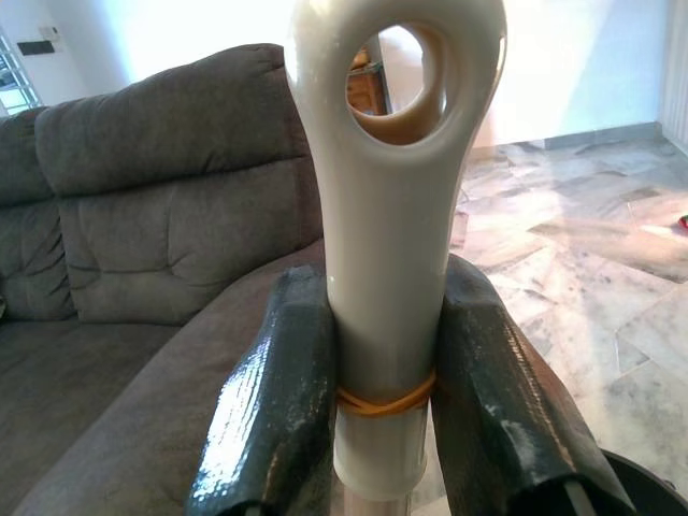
[INFO] camera depth of the surface at [192, 396]: 0.55 metres
[INFO] relative depth the surface at [347, 473] wrt the surface at [395, 233]: 0.03 metres
[INFO] distance between the surface at [192, 396] and the surface at [667, 342]: 1.16 metres
[INFO] the surface at [482, 289] camera distance: 0.08 metres
[INFO] the surface at [147, 153] distance from viewpoint: 0.89 metres
[INFO] camera-nearest of the surface at [667, 342] and the surface at [260, 238]: the surface at [260, 238]
[INFO] straight-line distance the surface at [347, 473] to the surface at [395, 233]: 0.06 metres
